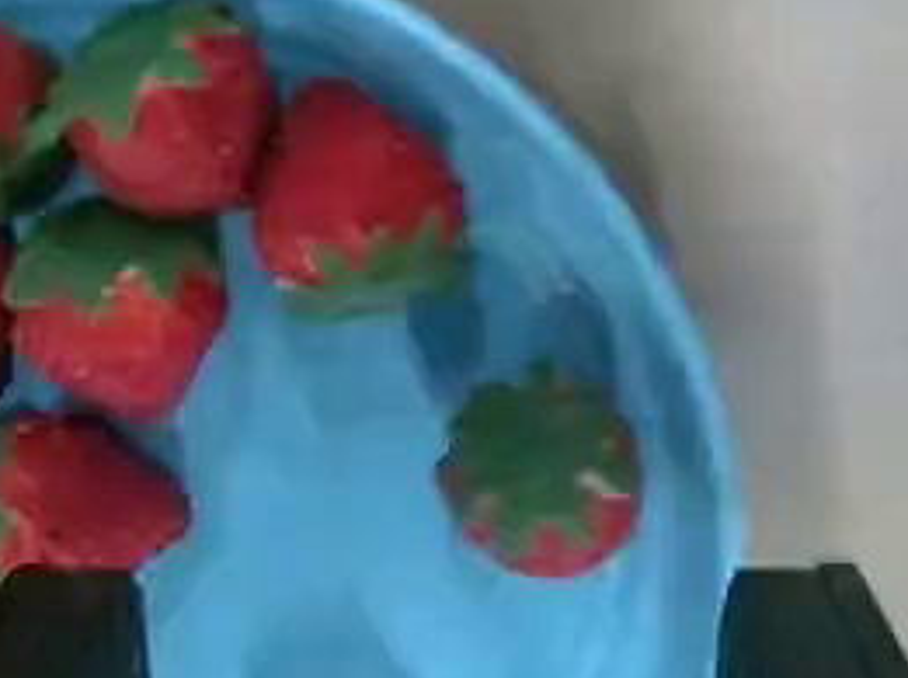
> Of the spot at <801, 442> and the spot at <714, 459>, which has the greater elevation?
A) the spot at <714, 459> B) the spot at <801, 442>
A
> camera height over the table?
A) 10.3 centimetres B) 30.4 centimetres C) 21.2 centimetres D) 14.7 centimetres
C
